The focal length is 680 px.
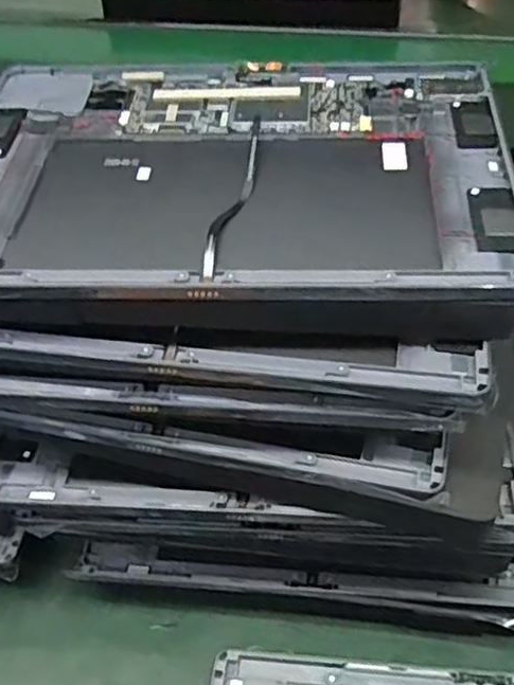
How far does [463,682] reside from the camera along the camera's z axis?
0.32 meters

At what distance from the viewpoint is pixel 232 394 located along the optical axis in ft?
0.93

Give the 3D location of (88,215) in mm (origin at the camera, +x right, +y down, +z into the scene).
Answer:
(-72, -55, 298)

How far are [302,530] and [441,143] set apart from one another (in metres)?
0.19

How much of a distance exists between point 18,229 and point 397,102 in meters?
0.19

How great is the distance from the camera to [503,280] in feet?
0.83

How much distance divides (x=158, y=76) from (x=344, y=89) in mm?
99

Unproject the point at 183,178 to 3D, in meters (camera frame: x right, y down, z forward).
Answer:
(-0.033, -0.074, 0.312)

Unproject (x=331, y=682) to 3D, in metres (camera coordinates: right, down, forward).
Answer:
(0.036, 0.164, 0.325)

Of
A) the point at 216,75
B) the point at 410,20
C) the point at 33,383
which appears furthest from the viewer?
the point at 410,20

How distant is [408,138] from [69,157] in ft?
0.52

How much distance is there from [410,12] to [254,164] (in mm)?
955

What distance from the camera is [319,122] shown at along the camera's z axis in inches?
13.00

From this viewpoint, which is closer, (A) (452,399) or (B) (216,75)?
(A) (452,399)

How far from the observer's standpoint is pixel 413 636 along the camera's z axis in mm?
360

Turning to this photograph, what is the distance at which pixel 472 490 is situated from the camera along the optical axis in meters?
0.28

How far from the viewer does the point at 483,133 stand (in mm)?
314

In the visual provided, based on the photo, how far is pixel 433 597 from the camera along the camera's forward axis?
1.135ft

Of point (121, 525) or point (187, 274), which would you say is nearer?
point (187, 274)

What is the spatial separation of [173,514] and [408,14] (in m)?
1.05

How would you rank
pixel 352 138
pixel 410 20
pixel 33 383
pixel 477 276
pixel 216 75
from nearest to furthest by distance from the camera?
pixel 477 276 < pixel 33 383 < pixel 352 138 < pixel 216 75 < pixel 410 20

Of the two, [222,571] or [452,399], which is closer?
[452,399]

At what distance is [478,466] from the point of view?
0.29m
